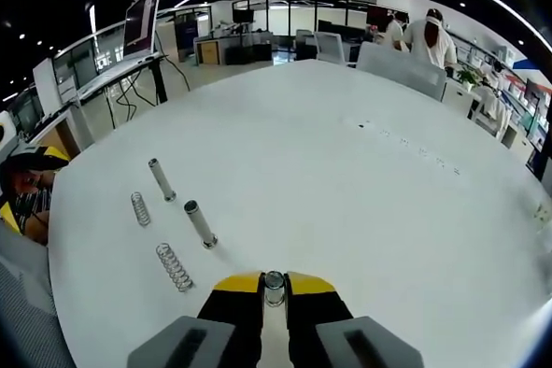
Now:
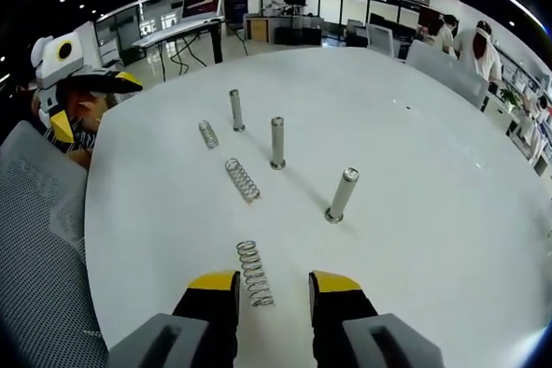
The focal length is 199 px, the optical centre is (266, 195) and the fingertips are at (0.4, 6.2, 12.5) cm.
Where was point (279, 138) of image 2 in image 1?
[200, 221]
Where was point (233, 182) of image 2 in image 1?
[166, 267]
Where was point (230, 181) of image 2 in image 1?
[163, 266]
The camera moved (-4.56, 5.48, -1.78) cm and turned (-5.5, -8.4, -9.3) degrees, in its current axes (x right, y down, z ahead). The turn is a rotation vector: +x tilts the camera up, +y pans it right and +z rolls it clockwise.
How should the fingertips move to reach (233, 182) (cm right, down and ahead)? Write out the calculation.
Same point in image 1: (166, 267)
Lens distortion: too large to triangulate
Estimated depth ≈ 20.7 cm
Right of the camera = (x − centre x) × depth / focal length = (233 − 266) × 20.7 / 199 = -3.4 cm
Down from the camera = (y − centre y) × depth / focal length = (182 − 195) × 20.7 / 199 = -1.4 cm
Offset = (right, down, depth) − fingertips = (-3.4, -1.4, 20.7) − (0.4, 6.2, 12.5) = (-3.8, -7.6, 8.2) cm
Between the fingers? no
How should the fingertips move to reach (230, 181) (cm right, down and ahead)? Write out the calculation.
Same point in image 1: (163, 266)
Lens distortion: too large to triangulate
Estimated depth ≈ 20.8 cm
Right of the camera = (x − centre x) × depth / focal length = (230 − 266) × 20.8 / 199 = -3.8 cm
Down from the camera = (y − centre y) × depth / focal length = (181 − 195) × 20.8 / 199 = -1.5 cm
Offset = (right, down, depth) − fingertips = (-3.8, -1.5, 20.8) − (0.4, 6.2, 12.5) = (-4.2, -7.7, 8.3) cm
Between the fingers? no
